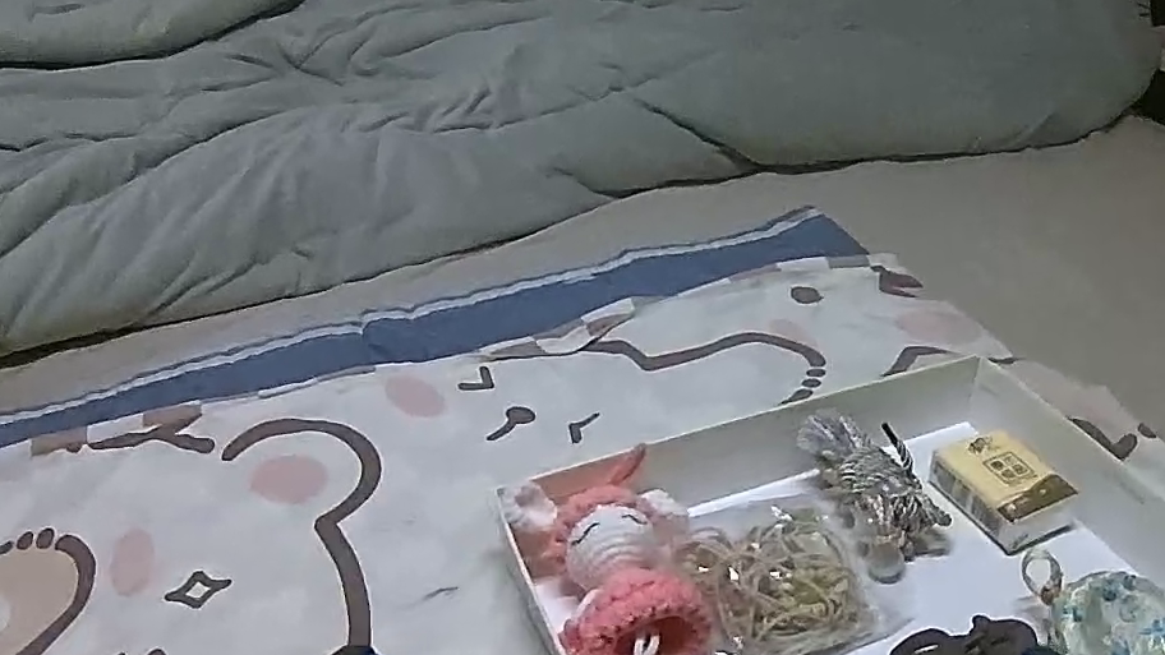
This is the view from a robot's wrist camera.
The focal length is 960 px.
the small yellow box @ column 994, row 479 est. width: 0.077 meters
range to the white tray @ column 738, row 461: 0.528 meters
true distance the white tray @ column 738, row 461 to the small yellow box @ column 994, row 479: 0.143 meters
